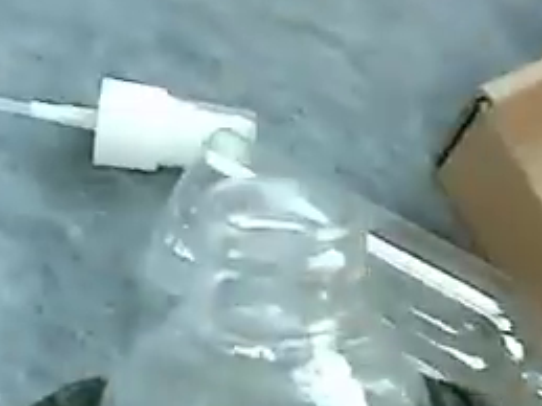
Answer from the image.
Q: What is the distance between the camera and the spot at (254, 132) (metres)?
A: Maybe 0.265m.
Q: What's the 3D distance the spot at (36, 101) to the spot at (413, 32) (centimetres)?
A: Estimated: 11.4cm.
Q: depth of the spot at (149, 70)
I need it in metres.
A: It's roughly 0.270m from the lens.
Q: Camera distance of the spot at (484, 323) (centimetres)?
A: Looks like 22.6cm.
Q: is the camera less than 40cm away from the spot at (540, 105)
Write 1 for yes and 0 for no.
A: 1
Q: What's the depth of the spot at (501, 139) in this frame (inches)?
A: About 9.1in from the camera.
